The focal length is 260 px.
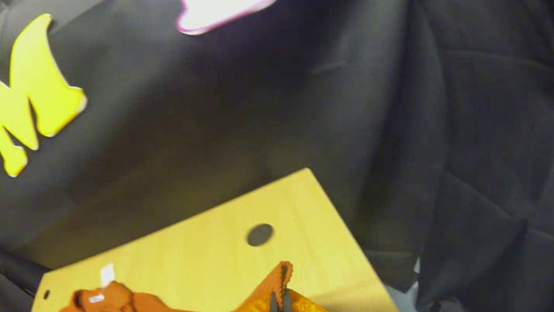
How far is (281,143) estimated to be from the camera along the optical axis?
0.51 m

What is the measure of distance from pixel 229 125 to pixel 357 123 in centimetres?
27.0

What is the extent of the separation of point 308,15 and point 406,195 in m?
0.57

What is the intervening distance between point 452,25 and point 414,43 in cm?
11.3

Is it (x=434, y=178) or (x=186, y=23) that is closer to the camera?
(x=186, y=23)

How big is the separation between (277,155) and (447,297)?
0.76 m

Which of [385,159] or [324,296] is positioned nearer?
[324,296]

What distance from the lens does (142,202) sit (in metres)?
0.50

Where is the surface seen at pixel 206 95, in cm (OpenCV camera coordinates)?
(-12.8, -12.8, 42.9)

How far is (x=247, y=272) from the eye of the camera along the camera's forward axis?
0.35m

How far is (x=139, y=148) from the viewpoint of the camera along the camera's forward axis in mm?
442

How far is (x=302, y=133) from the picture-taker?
20.17 inches

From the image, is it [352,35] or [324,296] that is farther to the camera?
[352,35]

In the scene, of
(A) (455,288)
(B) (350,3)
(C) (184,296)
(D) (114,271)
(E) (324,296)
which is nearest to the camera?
(E) (324,296)

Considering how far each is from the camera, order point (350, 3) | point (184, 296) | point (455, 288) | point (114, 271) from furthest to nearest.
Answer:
point (455, 288)
point (114, 271)
point (350, 3)
point (184, 296)

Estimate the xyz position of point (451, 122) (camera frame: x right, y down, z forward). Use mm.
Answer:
(416, -105, 488)

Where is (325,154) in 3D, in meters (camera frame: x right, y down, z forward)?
(0.107, -0.006, 0.544)

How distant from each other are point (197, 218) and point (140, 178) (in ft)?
0.55

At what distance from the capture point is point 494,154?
0.39 metres

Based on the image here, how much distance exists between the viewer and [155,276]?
1.323 feet

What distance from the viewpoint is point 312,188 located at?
481 mm

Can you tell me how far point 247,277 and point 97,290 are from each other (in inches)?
16.26

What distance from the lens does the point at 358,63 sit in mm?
459
